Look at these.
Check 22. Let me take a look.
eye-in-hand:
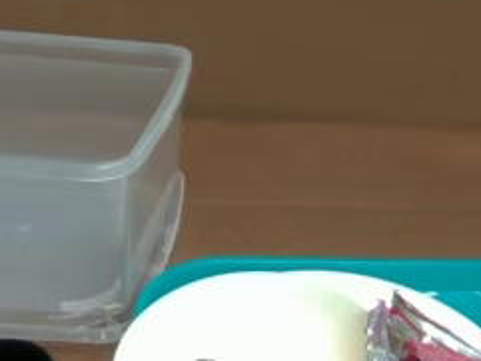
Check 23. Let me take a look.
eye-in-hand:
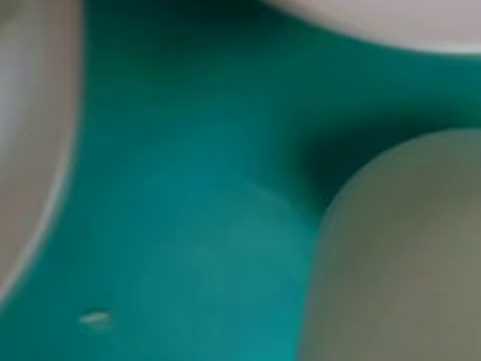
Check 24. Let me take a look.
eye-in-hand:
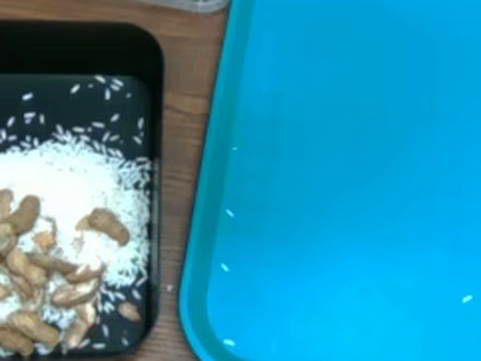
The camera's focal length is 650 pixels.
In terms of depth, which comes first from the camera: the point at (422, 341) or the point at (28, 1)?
the point at (422, 341)
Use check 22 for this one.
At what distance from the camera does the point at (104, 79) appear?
0.457 m
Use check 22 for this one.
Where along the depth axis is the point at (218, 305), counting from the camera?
0.312 m
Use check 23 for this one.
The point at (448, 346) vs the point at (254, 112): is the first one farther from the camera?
no
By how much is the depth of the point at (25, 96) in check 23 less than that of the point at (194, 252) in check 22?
0.302 m
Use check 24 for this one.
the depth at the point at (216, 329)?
0.347 m
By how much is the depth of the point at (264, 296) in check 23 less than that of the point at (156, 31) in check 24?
0.264 m
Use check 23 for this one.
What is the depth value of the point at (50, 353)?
0.160 m
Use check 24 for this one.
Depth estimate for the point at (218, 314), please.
0.350 m
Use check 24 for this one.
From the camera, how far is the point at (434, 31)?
0.429 m
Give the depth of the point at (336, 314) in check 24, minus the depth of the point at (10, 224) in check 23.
0.227 m
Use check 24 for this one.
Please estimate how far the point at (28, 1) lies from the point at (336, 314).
0.274 m
